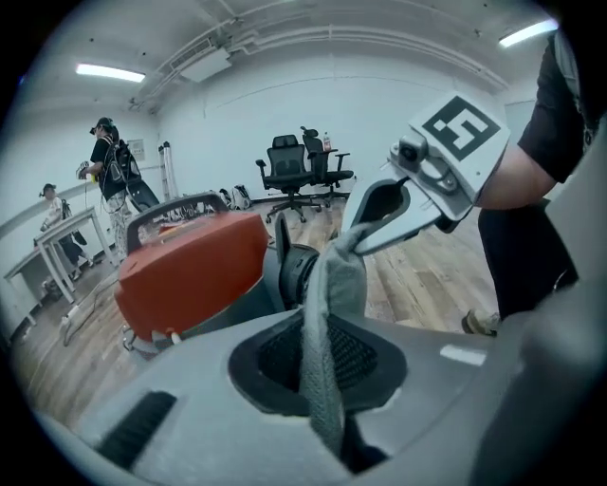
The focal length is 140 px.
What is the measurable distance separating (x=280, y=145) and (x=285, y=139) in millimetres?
124

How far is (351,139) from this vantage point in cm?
203.4

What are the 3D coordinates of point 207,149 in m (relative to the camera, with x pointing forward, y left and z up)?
(2.353, 2.088, 1.896)

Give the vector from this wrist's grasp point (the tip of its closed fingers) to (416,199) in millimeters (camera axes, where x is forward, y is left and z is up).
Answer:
(7, -98, 92)

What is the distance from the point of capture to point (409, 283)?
22.41 inches

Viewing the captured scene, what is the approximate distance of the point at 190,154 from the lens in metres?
2.420

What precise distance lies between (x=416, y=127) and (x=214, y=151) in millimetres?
3461

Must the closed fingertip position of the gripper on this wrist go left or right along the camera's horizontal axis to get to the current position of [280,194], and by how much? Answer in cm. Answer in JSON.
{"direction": "left", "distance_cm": 51.6}

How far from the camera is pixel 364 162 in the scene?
2.172 metres

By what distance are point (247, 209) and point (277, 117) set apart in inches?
67.69

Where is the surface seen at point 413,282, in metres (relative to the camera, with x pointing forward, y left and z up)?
(0.569, -0.495, -0.199)

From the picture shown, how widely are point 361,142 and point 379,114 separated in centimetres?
61.1

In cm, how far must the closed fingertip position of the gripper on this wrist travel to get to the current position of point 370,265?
70.7

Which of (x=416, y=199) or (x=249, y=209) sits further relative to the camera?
(x=249, y=209)

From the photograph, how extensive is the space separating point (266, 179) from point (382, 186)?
1.401 m

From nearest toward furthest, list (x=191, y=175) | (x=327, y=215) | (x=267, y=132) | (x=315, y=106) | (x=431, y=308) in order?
(x=431, y=308) < (x=327, y=215) < (x=315, y=106) < (x=267, y=132) < (x=191, y=175)

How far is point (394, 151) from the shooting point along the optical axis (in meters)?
0.128

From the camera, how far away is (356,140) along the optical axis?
2.029 meters

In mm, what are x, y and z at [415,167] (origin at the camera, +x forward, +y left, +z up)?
(113, -107, 72)

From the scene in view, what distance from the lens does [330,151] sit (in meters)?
1.591

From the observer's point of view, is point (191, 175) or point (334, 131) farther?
point (191, 175)

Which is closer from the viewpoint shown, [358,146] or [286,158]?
[286,158]

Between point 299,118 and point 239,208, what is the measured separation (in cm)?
189.4

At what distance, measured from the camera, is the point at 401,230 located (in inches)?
4.80

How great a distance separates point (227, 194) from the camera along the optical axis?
99.72 inches

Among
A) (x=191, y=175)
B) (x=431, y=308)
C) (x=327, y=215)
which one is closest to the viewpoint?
(x=431, y=308)

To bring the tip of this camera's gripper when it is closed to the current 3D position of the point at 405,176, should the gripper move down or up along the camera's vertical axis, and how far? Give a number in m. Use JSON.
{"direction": "up", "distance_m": 0.121}
